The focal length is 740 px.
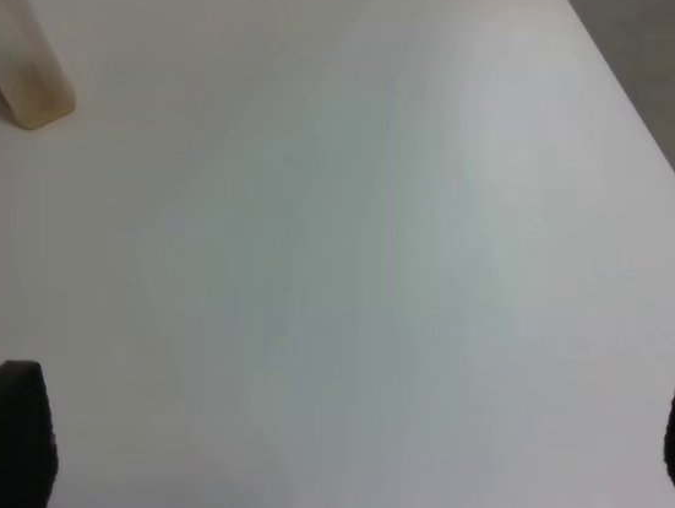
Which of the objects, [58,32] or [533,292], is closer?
[533,292]

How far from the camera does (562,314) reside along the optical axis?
1.229ft

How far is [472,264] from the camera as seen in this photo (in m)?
0.40

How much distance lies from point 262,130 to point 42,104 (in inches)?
5.51

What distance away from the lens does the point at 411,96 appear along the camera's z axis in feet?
1.59

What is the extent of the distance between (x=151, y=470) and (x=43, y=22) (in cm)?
36.3

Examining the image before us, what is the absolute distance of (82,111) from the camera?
0.48m

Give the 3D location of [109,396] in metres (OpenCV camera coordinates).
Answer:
(-0.106, 0.066, 0.351)

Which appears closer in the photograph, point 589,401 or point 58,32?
point 589,401

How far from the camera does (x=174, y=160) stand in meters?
0.45

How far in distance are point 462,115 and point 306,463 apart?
247mm

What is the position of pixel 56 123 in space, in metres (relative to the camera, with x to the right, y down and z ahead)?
(-0.177, -0.082, 0.475)

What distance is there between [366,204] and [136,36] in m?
0.23

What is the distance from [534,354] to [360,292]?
9.1cm

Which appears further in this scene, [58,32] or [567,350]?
[58,32]

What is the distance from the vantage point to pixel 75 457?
333 millimetres

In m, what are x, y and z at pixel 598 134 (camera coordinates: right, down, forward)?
(0.160, -0.073, 0.458)

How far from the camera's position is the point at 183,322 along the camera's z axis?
37.7 cm

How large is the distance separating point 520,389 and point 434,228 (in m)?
0.10

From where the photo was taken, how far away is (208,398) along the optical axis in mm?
349

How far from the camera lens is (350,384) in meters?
0.35
